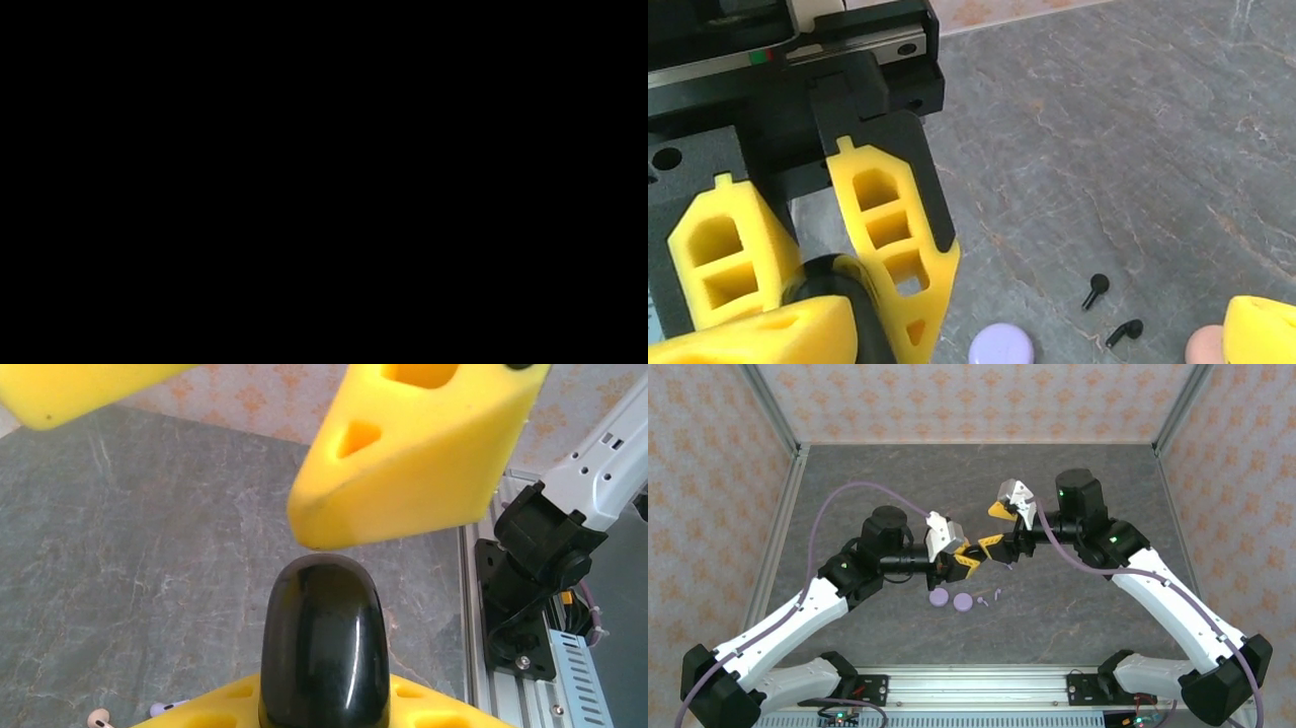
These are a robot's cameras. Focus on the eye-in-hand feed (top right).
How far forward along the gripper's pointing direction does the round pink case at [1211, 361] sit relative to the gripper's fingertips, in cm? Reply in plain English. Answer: In the gripper's forward direction, the gap from the tips to the round pink case at [1211, 361] measures 18.4 cm.
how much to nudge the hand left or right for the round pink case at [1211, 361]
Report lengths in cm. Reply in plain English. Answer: Relative to the jaws, the side-to-side position of the round pink case at [1211, 361] is 12.5 cm right.
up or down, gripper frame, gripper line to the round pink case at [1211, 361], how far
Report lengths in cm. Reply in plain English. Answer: In the gripper frame, the vertical correction needed to align with the round pink case at [1211, 361] is 23.6 cm down.
